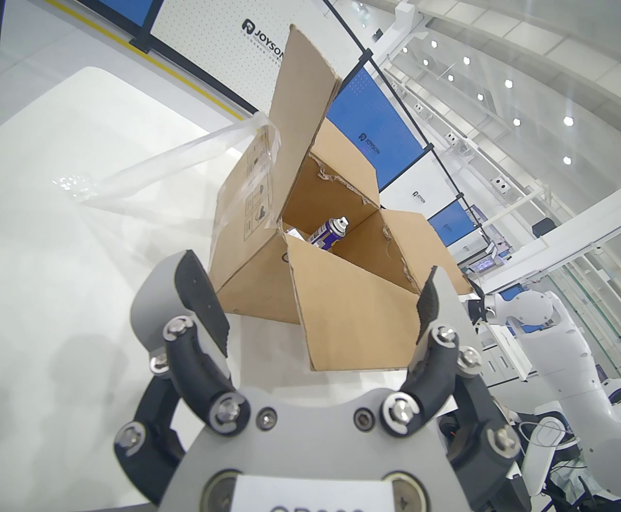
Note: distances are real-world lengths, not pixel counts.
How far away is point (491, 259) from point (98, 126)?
21.882 ft

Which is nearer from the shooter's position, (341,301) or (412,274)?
(341,301)

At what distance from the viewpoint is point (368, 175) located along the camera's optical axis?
53.8 centimetres

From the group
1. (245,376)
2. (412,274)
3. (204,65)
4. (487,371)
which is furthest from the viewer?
(487,371)

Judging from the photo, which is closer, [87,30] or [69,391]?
[69,391]

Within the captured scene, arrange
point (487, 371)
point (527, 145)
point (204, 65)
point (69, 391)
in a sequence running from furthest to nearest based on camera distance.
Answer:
point (527, 145) → point (487, 371) → point (204, 65) → point (69, 391)

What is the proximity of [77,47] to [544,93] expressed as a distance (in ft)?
21.170

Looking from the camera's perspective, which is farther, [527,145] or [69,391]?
[527,145]

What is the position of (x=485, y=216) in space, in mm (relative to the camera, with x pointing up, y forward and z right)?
(913, 5117, 3851)

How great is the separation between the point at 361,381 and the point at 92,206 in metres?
0.473

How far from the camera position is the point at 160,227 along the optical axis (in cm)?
30.4

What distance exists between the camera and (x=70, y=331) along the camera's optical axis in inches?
7.36

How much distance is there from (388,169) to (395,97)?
934 mm

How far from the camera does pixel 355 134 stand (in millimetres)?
2667

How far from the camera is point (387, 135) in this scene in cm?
276.2

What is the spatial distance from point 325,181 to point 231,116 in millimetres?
2067

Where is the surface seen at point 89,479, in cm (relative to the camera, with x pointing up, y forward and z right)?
(-16.3, 14.7, -16.5)

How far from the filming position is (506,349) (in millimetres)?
1320

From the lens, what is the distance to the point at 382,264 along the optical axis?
47.1 cm

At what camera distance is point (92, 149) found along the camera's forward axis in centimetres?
29.3

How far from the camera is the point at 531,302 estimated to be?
483 millimetres

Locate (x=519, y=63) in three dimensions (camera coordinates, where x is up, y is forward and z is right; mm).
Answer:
(3609, 3839, 3799)

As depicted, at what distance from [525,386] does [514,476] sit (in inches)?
52.35
